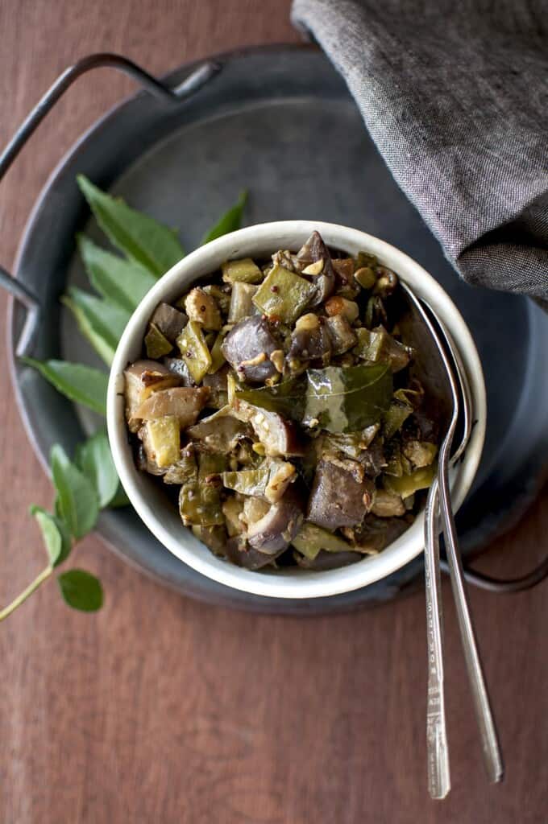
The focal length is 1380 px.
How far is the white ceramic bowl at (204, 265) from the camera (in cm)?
48.5
